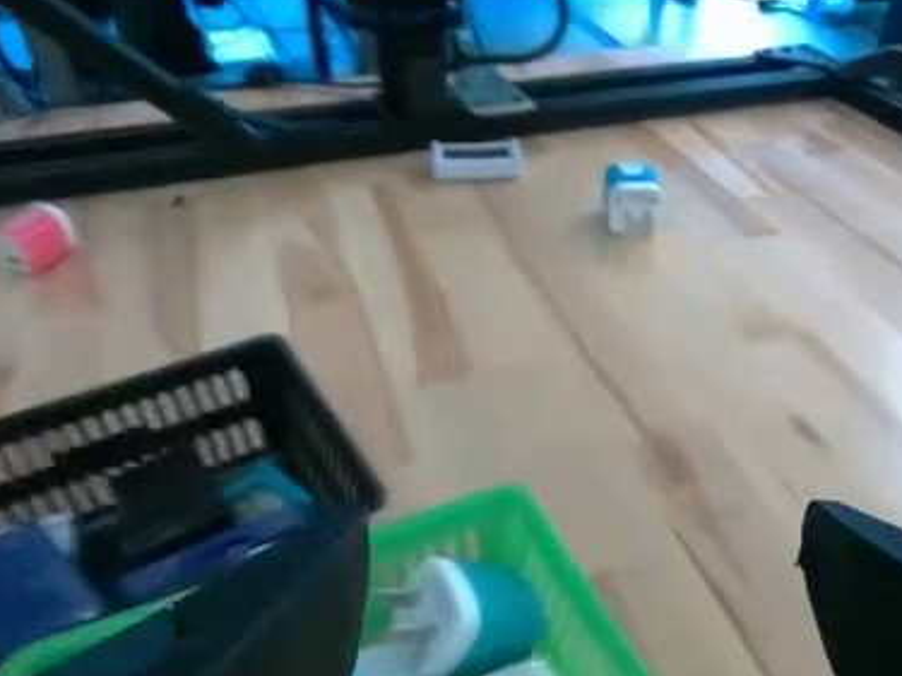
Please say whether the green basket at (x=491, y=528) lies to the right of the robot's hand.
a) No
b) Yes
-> a
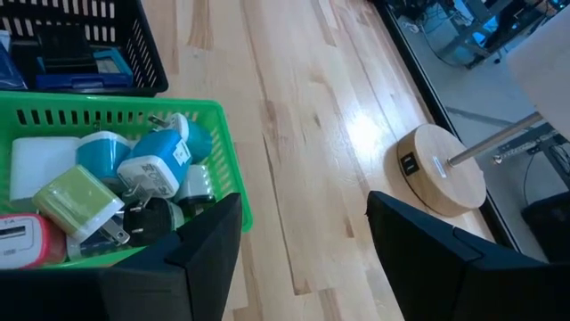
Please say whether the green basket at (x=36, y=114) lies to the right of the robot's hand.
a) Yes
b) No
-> b
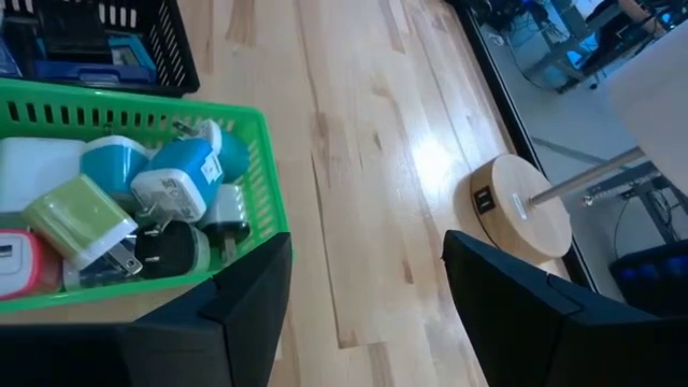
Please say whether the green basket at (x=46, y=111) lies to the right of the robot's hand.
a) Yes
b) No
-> b
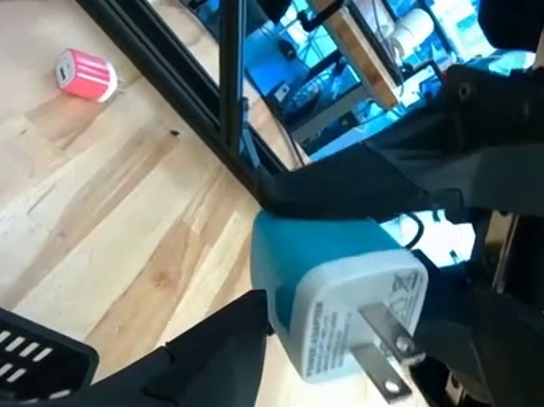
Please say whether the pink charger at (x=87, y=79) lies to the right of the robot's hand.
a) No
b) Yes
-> a
